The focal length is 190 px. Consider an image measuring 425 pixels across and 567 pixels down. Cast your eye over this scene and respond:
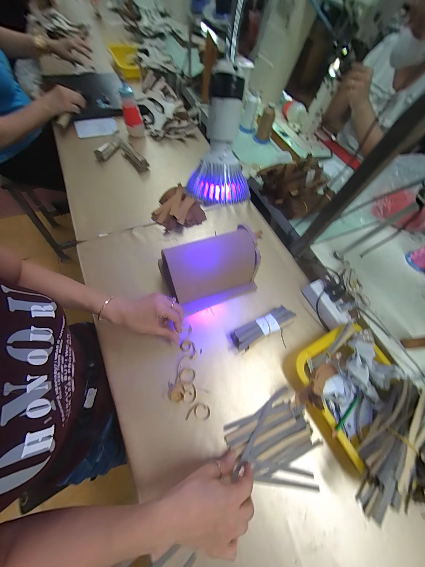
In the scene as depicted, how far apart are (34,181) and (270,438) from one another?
1.155 metres

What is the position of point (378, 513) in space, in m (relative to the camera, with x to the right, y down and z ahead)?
(0.242, 0.335, 0.273)

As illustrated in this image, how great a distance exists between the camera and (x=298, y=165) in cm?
57.9

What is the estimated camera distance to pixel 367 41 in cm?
54.9

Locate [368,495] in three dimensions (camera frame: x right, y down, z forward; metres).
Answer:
(0.239, 0.324, 0.287)

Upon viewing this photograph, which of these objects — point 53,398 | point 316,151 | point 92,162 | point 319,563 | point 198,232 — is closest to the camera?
point 53,398

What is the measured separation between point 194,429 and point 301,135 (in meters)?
0.986

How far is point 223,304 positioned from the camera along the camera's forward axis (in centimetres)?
45.7

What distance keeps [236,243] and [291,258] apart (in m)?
0.231

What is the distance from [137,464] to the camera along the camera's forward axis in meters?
0.314

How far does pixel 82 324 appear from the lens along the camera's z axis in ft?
1.510

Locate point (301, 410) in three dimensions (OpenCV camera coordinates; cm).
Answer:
(17.4, 25.0, 36.9)

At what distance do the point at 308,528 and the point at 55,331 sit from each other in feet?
1.618

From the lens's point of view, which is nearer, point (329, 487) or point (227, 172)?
point (227, 172)

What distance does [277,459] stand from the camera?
13.14 inches

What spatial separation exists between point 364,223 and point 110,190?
2.749 feet

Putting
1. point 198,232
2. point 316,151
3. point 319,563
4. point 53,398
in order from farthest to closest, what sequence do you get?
point 316,151 > point 198,232 > point 319,563 > point 53,398

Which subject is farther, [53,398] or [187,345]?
[187,345]

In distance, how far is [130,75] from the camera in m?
0.823

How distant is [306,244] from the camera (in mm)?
502

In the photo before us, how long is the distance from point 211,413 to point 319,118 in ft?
3.317

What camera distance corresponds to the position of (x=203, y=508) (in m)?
0.240
